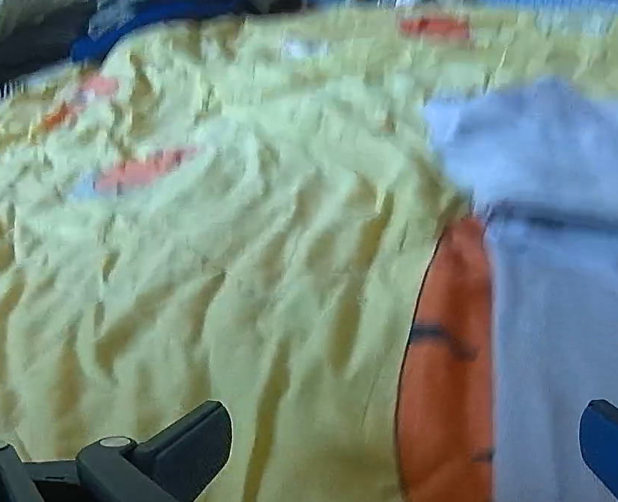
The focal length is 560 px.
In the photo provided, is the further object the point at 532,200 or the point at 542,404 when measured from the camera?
the point at 532,200

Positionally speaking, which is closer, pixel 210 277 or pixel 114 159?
pixel 210 277

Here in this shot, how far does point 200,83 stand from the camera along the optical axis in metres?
0.486

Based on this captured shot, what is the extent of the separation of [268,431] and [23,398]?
107 millimetres

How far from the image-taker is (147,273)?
0.864ft

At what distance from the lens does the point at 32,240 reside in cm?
30.5

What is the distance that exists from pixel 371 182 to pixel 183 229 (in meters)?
0.105

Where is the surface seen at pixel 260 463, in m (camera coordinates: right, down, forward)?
(-0.017, 0.067, 0.170)

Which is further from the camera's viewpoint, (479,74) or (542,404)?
(479,74)

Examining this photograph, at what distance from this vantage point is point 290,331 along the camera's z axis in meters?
0.218

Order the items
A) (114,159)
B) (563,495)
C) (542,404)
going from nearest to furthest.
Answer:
(563,495) < (542,404) < (114,159)

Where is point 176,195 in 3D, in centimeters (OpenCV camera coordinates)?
(-7.8, -3.2, 32.2)

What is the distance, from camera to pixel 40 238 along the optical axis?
1.004ft

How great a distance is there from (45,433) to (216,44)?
0.514 meters

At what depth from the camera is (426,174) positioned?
303mm

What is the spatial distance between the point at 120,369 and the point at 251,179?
0.491ft

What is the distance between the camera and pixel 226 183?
327 mm

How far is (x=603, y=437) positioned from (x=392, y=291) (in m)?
0.123

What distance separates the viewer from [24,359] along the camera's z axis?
0.222m

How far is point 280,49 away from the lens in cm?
56.9

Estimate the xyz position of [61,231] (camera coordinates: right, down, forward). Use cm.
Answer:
(-14.8, -1.3, 31.0)

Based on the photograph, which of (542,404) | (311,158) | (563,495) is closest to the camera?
(563,495)

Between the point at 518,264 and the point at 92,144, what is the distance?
32.9cm
